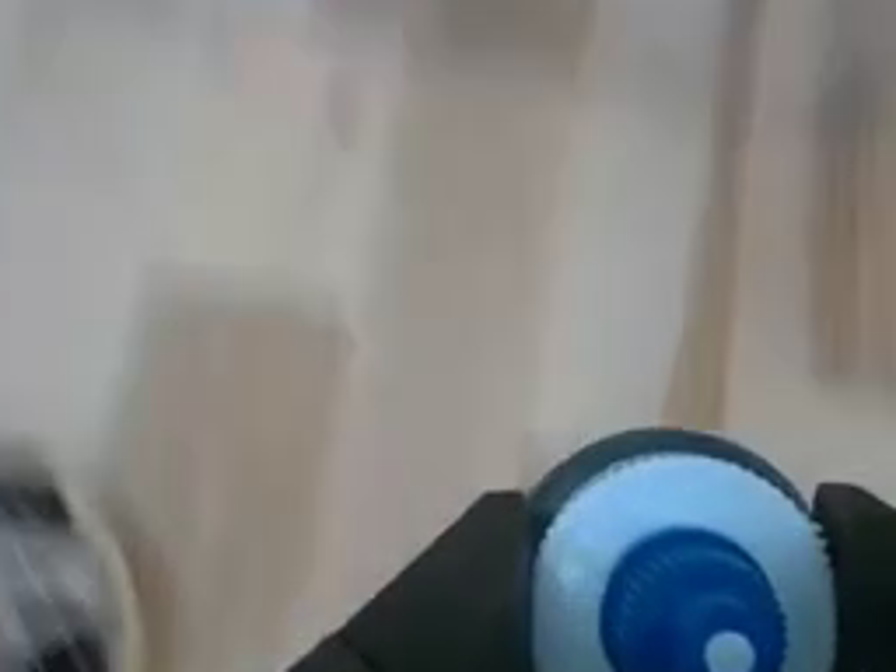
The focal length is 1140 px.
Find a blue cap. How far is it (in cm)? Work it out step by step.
Location: (691, 607)
Edge pixels: (603, 623), (782, 623)
Span in pixels = 782 - 603 = 179 px
True span ≈ 1.4 cm
Distance = focal length × true span / span in pixels = 1140 × 1.4 / 179 = 8.9 cm
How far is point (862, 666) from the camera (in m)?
0.09
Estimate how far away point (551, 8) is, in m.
0.29
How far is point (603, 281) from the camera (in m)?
0.27
